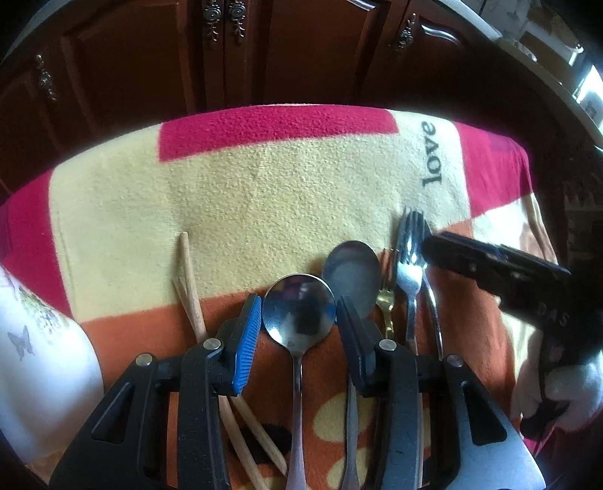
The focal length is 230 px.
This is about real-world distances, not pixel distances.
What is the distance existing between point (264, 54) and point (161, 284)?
49.4cm

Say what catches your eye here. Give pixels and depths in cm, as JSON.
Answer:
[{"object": "spoon", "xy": [299, 314], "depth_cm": 11.9}]

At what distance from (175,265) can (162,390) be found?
0.08m

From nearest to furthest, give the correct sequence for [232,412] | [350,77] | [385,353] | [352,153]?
[385,353] → [232,412] → [352,153] → [350,77]

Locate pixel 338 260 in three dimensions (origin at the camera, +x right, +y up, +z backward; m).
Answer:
(0.024, -0.008, -0.134)

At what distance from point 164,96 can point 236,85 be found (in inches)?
6.47

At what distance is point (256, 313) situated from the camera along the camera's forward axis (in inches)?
4.14

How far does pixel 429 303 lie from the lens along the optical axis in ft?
0.46

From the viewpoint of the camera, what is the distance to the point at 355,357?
3.00 inches

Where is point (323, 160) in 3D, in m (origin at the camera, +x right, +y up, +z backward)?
(0.016, 0.053, -0.136)

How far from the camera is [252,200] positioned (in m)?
0.13

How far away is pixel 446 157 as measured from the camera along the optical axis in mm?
163

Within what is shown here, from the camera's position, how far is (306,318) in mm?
119

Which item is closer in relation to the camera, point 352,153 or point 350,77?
point 352,153

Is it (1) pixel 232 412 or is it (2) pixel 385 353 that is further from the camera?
(1) pixel 232 412

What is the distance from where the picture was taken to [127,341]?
0.10m

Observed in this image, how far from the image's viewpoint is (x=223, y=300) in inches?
4.90

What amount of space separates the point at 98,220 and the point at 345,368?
6.73 inches
